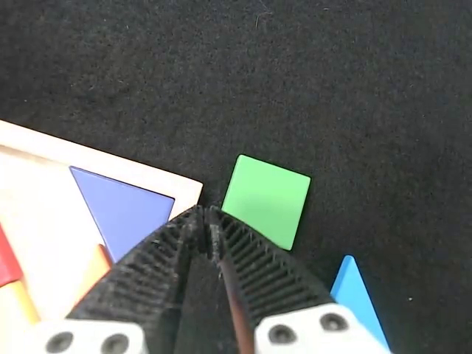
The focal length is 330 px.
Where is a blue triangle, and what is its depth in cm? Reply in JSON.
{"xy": [127, 212], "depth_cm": 14.9}
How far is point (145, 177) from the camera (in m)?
0.15
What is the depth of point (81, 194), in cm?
15.2
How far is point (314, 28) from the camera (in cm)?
17.8
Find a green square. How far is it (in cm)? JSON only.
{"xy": [266, 195], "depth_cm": 15.4}
